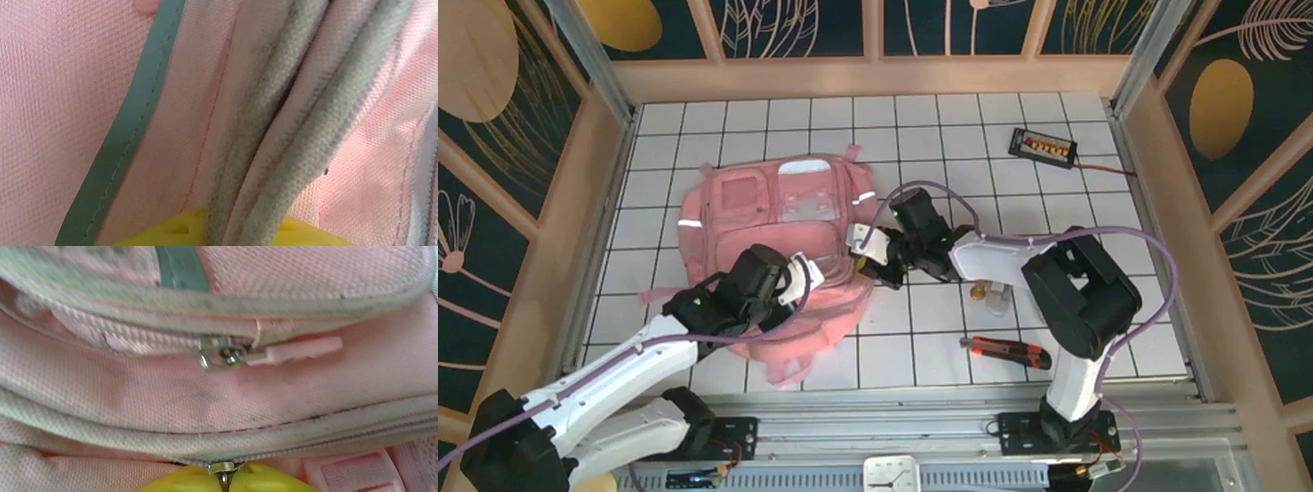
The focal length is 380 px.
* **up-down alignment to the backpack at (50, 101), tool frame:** 0.6 inches up
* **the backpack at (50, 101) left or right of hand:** Left
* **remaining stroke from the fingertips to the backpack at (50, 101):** 1.5 inches
